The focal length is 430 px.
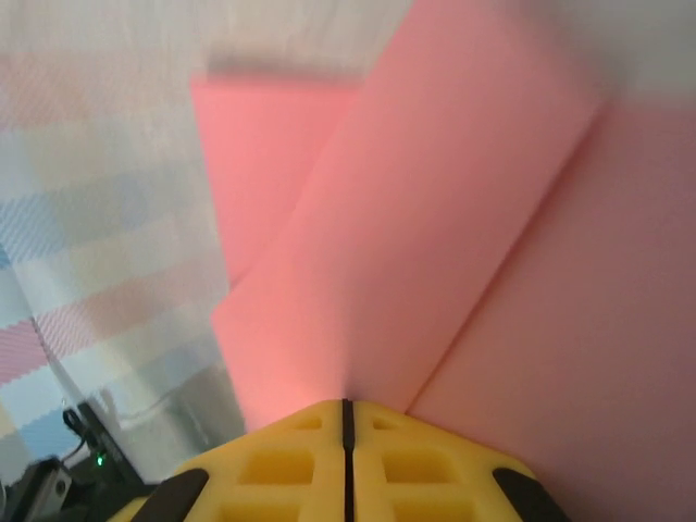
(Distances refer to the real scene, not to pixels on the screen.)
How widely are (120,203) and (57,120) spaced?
54 millimetres

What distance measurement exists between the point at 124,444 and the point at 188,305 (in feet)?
1.141

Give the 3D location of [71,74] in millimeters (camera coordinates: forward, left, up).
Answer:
(143, 92, 63)

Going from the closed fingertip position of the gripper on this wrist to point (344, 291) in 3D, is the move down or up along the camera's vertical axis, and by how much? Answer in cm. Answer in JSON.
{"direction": "up", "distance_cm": 2.9}

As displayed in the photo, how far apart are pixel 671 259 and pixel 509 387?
2.9 centimetres

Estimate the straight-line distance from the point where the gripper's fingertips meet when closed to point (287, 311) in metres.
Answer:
0.028

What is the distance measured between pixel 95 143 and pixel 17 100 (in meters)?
0.096

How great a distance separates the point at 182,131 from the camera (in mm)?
104

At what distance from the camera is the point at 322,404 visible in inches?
3.41

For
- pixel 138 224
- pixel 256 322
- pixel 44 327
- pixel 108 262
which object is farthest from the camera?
pixel 44 327

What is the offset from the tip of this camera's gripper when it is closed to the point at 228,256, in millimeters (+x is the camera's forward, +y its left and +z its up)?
(17, 31, 37)

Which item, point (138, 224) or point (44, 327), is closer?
point (138, 224)

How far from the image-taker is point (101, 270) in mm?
212

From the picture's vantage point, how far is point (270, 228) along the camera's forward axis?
0.302 feet

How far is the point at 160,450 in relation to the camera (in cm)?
28.2

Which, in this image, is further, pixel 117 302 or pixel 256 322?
pixel 117 302

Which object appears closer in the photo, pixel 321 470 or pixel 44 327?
pixel 321 470

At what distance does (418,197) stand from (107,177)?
0.136 m

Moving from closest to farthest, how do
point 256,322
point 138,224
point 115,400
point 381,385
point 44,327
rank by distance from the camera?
1. point 381,385
2. point 256,322
3. point 138,224
4. point 115,400
5. point 44,327

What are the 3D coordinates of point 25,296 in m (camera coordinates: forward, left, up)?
(0.607, 0.455, -0.048)

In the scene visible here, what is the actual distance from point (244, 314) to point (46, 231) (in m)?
0.239

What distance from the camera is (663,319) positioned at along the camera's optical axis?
45mm

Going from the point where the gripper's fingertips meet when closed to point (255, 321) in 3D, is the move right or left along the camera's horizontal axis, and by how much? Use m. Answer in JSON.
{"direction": "left", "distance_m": 0.025}

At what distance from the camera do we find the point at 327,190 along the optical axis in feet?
0.244

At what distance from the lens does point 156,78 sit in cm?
10.4

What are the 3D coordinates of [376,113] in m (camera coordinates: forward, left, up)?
(0.061, -0.005, 0.021)

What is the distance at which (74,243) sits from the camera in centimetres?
23.3
